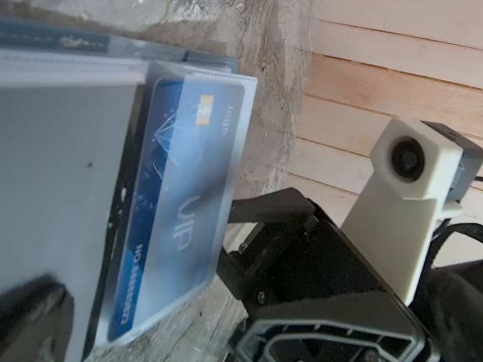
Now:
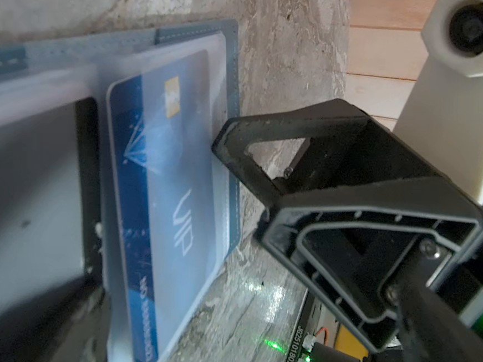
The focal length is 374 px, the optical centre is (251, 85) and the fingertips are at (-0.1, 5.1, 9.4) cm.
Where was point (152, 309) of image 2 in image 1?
[139, 277]
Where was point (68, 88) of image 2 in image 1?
[134, 74]
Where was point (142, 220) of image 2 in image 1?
[147, 195]
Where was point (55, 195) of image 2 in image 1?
[108, 151]
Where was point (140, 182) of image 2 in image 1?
[160, 163]
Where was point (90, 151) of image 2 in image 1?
[135, 125]
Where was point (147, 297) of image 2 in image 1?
[138, 264]
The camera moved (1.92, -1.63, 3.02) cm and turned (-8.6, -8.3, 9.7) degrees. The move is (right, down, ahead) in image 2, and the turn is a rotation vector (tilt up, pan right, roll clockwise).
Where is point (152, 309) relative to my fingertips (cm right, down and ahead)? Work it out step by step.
In image 1: (139, 277)
Lens distortion: small
With the camera's turn undone = (139, 277) rotated by (8.6, 8.3, -9.7) degrees = (227, 217)
Shift in y = 217 − 309 = -92 px
Pixels from centre = 217 − 85 = 132 px
Depth = (focal length × move down − pixels from centre × move ahead) / shift = (374 × (-1.63) − 132 × 3.02) / (-92) = (-609.62 − 398.64) / (-92) = -1008.26 / (-92) = 11.0 cm
Right of the camera ≈ -2.9 cm
Down from the camera ≈ 6.1 cm
From the fingertips = (right, down, depth) − fingertips = (-2.9, 6.1, 11.0) − (-0.1, 5.1, 9.4) = (-2.8, 1.0, 1.6) cm
Would the fingertips close on that exact spot? maybe
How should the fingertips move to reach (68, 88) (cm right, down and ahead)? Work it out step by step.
In image 1: (134, 74)
Lens distortion: small
With the camera's turn undone = (134, 74) rotated by (8.6, 8.3, -9.7) degrees = (185, 34)
Shift in x = 185 − 68 = 117 px
Pixels from centre = 185 − 251 = -66 px
Depth = (focal length × move right − pixels from centre × move ahead) / shift = (374 × 1.92 − (-66) × 3.02) / 117 = (718.08 − (-199.32)) / 117 = 917.4 / 117 = 7.8 cm
Right of the camera = (x − centre x) × depth / focal length = (68 − 251) × 7.8 / 374 = -3.8 cm
Down from the camera = (y − centre y) × depth / focal length = (88 − 85) × 7.8 / 374 = 0.1 cm
From the fingertips = (right, down, depth) − fingertips = (-3.8, 0.1, 7.8) − (-0.1, 5.1, 9.4) = (-3.7, -5.0, -1.6) cm
Would the fingertips close on that exact spot? no
